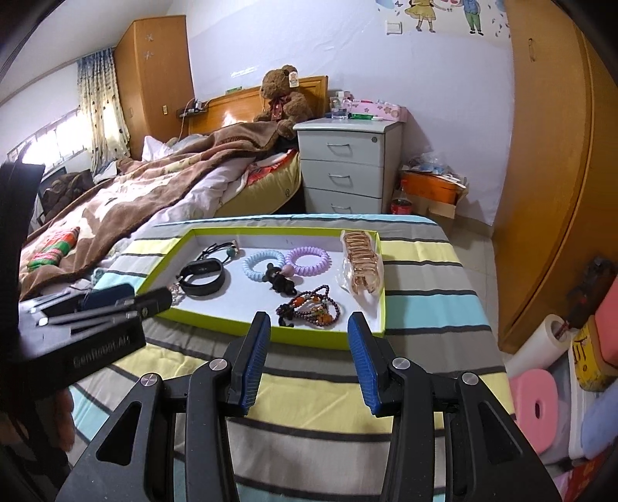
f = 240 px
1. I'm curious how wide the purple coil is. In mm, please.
54 mm.
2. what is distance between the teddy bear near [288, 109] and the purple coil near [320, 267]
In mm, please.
1023 mm.
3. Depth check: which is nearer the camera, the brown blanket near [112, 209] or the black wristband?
The black wristband.
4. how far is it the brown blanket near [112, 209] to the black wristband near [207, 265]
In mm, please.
738 mm.
